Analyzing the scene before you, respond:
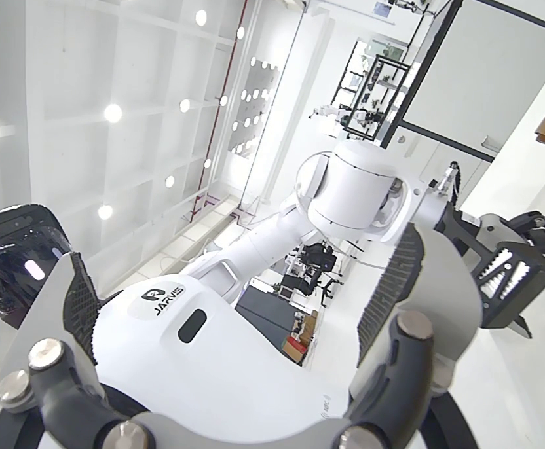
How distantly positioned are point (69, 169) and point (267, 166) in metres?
3.851

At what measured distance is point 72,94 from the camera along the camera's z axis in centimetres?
394.9

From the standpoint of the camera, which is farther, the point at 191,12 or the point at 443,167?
the point at 191,12

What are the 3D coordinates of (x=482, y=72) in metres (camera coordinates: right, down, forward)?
(0.574, -0.420, 0.894)

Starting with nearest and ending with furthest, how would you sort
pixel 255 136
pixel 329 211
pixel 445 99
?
pixel 329 211, pixel 445 99, pixel 255 136

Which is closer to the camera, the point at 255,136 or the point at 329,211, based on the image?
the point at 329,211

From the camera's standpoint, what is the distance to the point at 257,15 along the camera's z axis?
21.196 ft

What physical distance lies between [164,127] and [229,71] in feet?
6.726

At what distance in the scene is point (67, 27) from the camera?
139.32 inches

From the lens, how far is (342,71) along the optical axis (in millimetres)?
6216

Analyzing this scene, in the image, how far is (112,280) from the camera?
20.121 feet

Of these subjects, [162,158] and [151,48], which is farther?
[162,158]

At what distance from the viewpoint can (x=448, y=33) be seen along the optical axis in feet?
2.905

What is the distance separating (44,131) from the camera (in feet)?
12.427

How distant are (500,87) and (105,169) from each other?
530.9 centimetres

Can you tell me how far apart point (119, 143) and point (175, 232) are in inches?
105.87

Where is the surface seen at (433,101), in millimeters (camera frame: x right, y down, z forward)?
(462, -359, 951)

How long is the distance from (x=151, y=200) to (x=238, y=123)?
2.525m

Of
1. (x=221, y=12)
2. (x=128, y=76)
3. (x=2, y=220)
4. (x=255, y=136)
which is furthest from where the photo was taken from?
(x=255, y=136)

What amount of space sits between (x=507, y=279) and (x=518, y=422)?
0.253 m

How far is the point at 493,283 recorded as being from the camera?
0.244 meters

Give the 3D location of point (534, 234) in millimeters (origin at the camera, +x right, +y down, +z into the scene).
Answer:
(248, 10, 307)

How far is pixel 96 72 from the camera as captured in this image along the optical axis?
4128mm
